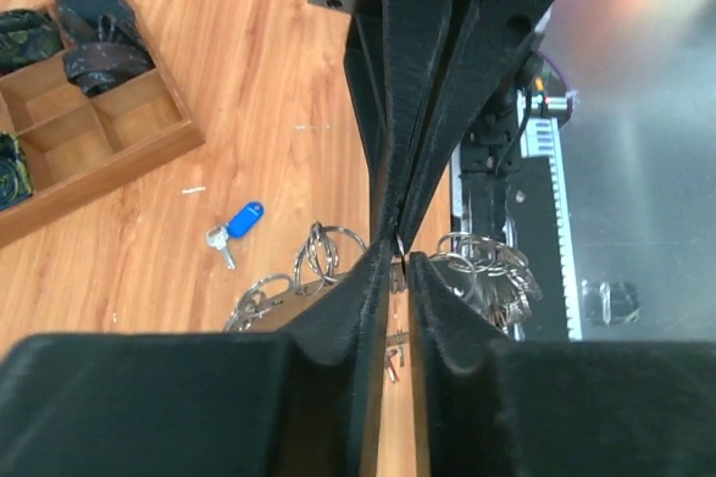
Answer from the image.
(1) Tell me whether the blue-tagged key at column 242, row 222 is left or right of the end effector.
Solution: Left.
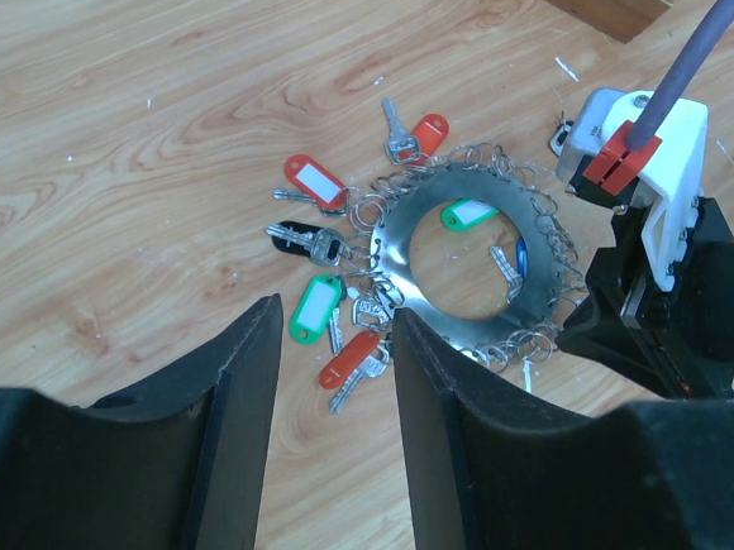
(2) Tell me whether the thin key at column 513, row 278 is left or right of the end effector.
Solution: Right.
